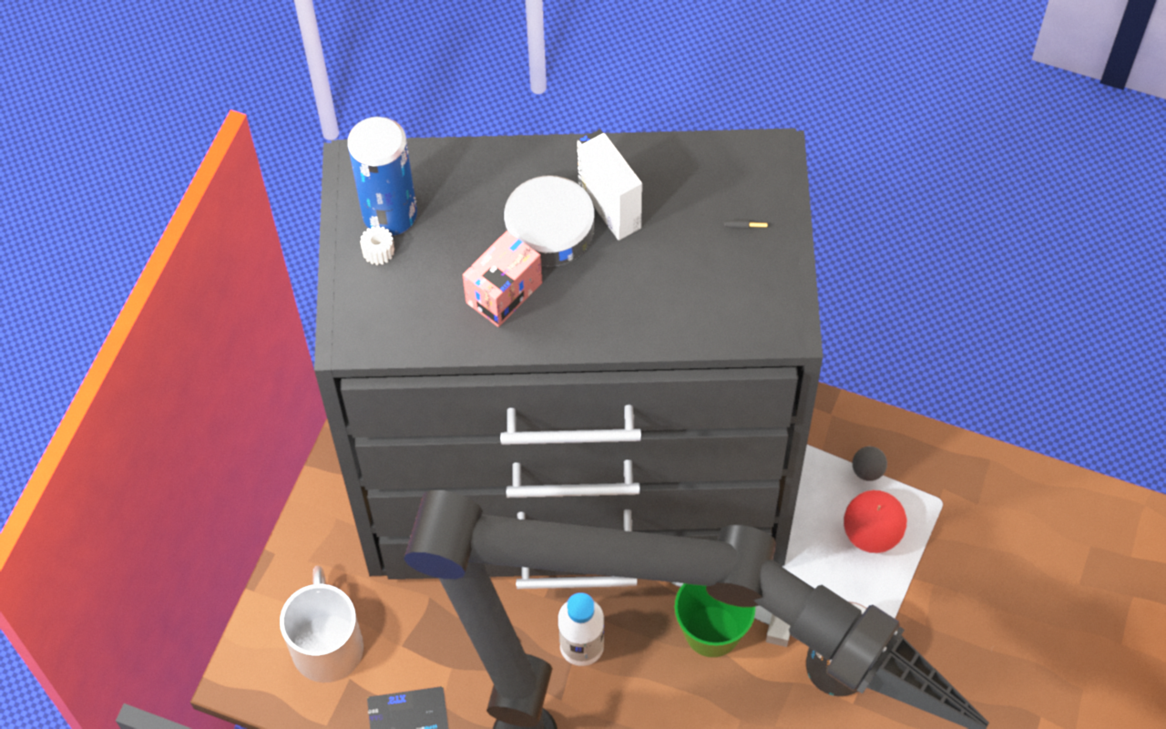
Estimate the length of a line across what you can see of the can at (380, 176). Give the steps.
Physical size: about 5.1 cm
Edge pixels: (355, 181), (410, 172)
Size in pixels = sqrt((410 - 355)^2 + (181 - 172)^2) = 56 px
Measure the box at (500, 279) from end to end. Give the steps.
Physical size: about 7.9 cm
Edge pixels: (473, 308), (531, 248)
Size in pixels = sqrt((531 - 473)^2 + (308 - 248)^2) = 83 px
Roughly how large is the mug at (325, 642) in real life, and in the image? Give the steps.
Physical size: about 10.9 cm
Edge pixels: (305, 588), (340, 679)
Size in pixels = sqrt((340 - 305)^2 + (679 - 588)^2) = 97 px
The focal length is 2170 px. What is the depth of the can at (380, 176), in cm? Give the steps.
Distance = focal length * physical size / size in pixels = 2170 * 5.1 / 56 = 197.6 cm
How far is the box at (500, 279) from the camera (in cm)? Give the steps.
Distance = focal length * physical size / size in pixels = 2170 * 7.9 / 83 = 206.5 cm
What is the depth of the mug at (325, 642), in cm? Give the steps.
Distance = focal length * physical size / size in pixels = 2170 * 10.9 / 97 = 243.8 cm
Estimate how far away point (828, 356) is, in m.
3.629
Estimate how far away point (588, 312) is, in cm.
205.1
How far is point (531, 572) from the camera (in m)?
2.451
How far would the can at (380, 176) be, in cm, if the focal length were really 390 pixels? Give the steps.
Distance = focal length * physical size / size in pixels = 390 * 5.1 / 56 = 35.5 cm
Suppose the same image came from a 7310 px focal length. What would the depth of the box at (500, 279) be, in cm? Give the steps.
Distance = focal length * physical size / size in pixels = 7310 * 7.9 / 83 = 695.8 cm
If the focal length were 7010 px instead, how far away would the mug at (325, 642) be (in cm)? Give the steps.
Distance = focal length * physical size / size in pixels = 7010 * 10.9 / 97 = 787.7 cm
